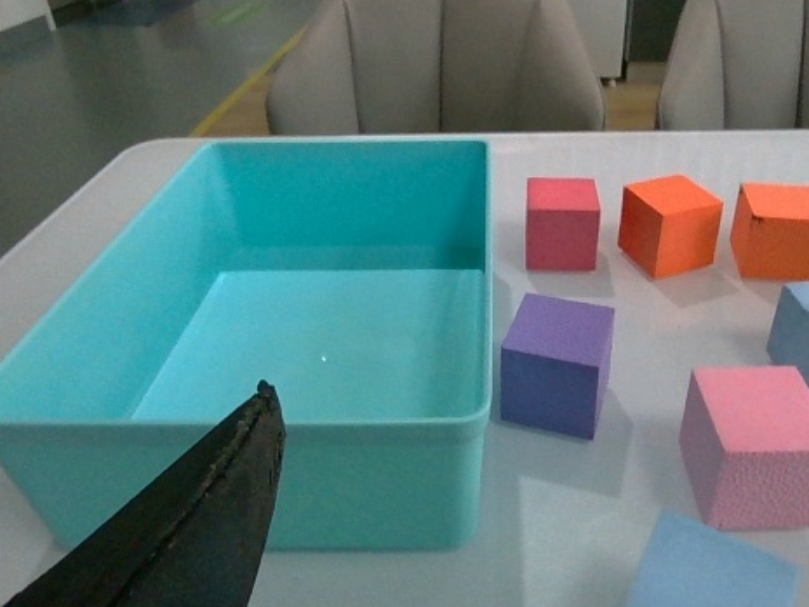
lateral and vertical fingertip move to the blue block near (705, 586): 8.0 cm right and 19.1 cm down
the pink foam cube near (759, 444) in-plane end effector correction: 12.6 cm right and 18.7 cm down
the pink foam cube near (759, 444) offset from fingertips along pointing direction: 16.4 cm
